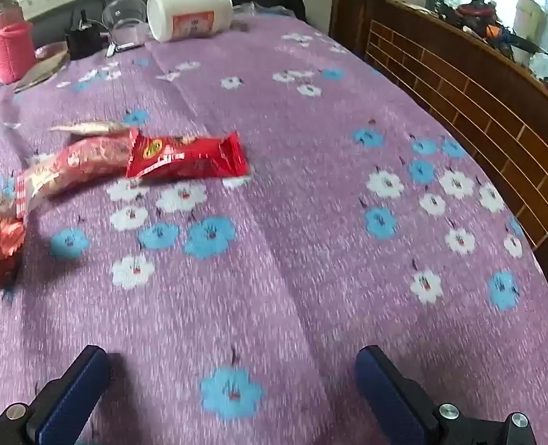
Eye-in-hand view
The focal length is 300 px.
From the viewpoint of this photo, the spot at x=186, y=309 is 11.7 centimeters away.
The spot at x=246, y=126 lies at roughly 20.5 centimeters from the camera.
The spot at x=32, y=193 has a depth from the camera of 13.8 centimeters.
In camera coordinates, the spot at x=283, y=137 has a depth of 20.0 centimeters.
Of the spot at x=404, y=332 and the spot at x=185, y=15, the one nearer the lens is the spot at x=404, y=332.
